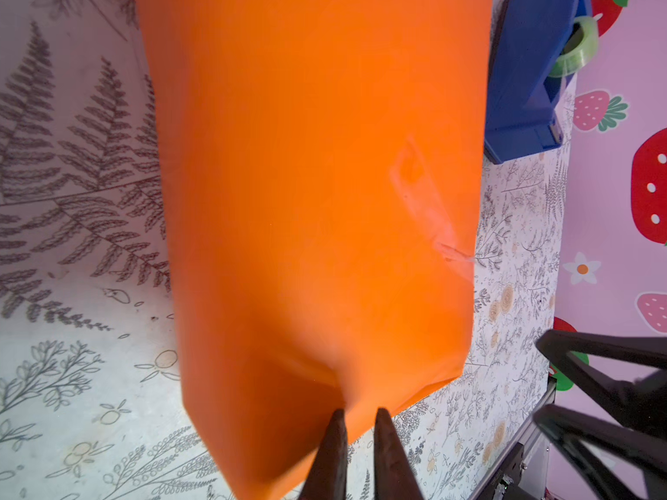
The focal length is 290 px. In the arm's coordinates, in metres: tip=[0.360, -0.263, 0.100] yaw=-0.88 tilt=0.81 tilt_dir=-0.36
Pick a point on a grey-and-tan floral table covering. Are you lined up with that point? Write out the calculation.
Grey-and-tan floral table covering: pixel (76, 429)
Spot straight below the gripper: (343, 414)
Gap right in the picture ≈ -0.069 m
Gap up in the picture ≈ -0.014 m
Picture right, in the arm's axes = (cos(yaw), sin(yaw)) = (cos(-0.88), sin(-0.88)) = (0.637, -0.771)
Picture up, in the arm's axes = (-sin(yaw), cos(yaw)) = (0.771, 0.637)
Move = gap right · picture right + gap up · picture up = -0.069 · (0.637, -0.771) + (-0.014) · (0.771, 0.637) = (-0.055, 0.044) m
New position = tip + move = (0.360, -0.263) + (-0.055, 0.044) = (0.305, -0.219) m
Distance to move = √((-0.055)² + 0.044²) = 0.070 m
Lined up (within 0.02 m)? 0.070 ≥ 0.02, so no
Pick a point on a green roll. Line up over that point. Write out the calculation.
Green roll: pixel (583, 42)
Spot straight below the gripper: (343, 414)
Gap right in the picture ≈ 0.277 m
Gap up in the picture ≈ 0.215 m
Picture right, in the arm's axes = (cos(yaw), sin(yaw)) = (cos(-0.88), sin(-0.88)) = (0.637, -0.771)
Picture up, in the arm's axes = (-sin(yaw), cos(yaw)) = (0.771, 0.637)
Move = gap right · picture right + gap up · picture up = 0.277 · (0.637, -0.771) + 0.215 · (0.771, 0.637) = (0.342, -0.077) m
New position = tip + move = (0.360, -0.263) + (0.342, -0.077) = (0.702, -0.340) m
Distance to move = √(0.342² + (-0.077)²) = 0.351 m
Lined up before the move (within 0.02 m)? 0.351 ≥ 0.02, so no
